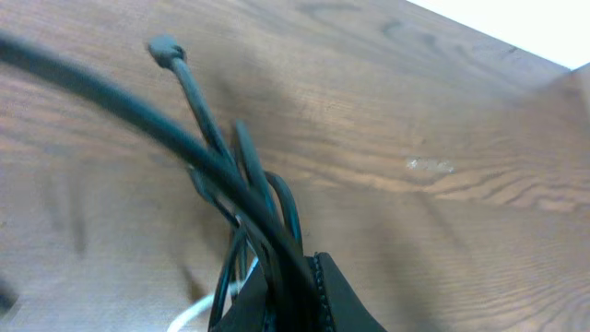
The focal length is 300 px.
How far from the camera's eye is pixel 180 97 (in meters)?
0.302

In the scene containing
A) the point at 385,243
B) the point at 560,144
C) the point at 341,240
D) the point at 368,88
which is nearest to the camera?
the point at 341,240

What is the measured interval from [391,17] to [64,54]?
440 millimetres

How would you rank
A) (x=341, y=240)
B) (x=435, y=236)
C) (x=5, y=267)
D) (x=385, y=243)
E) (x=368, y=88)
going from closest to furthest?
(x=5, y=267)
(x=341, y=240)
(x=385, y=243)
(x=435, y=236)
(x=368, y=88)

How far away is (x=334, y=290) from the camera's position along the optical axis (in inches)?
2.57

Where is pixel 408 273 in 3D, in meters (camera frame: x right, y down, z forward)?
(0.130, 0.125, 0.348)

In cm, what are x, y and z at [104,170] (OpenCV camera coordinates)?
(-16.8, 0.3, 25.7)

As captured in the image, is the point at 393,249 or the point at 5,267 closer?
the point at 5,267

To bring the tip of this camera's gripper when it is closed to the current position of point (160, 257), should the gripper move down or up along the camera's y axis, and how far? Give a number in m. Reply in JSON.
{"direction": "down", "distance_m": 0.045}

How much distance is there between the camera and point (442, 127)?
1.467 ft

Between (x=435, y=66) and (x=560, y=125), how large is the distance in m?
0.331

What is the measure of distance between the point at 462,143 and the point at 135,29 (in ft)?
1.495

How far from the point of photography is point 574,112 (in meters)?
0.634

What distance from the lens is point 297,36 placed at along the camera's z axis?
38.7cm

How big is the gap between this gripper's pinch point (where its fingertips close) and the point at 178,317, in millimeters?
204

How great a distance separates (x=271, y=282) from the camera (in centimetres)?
6.9

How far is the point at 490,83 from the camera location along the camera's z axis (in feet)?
1.757

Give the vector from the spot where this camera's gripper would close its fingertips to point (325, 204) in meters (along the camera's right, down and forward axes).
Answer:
(0.032, 0.008, 0.237)

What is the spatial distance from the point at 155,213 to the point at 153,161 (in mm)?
48

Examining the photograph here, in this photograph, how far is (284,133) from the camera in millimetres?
338

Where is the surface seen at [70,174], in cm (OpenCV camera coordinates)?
(-18.9, 0.7, 24.7)

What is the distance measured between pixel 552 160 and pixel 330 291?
663mm

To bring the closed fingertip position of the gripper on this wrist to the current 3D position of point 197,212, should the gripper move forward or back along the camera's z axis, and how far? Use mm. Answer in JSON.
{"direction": "forward", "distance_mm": 182}

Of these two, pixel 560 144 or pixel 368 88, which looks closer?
pixel 368 88

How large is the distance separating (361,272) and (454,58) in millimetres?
409

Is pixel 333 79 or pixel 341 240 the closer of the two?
pixel 341 240

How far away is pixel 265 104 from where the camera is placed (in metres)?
0.339
